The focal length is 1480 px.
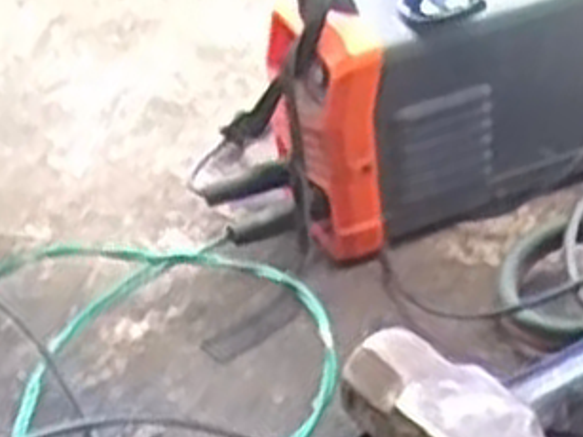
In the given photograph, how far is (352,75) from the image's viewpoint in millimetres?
884

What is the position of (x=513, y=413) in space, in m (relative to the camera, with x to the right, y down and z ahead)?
(0.117, 0.103, 0.769)

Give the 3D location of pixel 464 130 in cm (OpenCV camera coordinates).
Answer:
(11.0, -5.6, 93.8)

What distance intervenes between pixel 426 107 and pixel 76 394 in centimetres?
27.4

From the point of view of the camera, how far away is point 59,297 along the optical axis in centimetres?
98.3

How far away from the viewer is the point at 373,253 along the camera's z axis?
0.97 m

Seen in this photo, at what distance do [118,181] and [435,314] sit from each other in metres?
0.28

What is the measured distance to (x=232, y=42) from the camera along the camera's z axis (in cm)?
119.3

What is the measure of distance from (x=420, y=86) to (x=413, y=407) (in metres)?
0.23

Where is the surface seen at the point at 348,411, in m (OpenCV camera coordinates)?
(0.032, 0.109, 0.831)

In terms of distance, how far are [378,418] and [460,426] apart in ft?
0.18

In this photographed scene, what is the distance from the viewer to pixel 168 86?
114.8cm

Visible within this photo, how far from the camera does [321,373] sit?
86.5 cm

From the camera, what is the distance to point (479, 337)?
896 mm

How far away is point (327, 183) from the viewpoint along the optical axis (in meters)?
0.94

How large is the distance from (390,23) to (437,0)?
1.36 inches

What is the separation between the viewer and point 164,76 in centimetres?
116.2
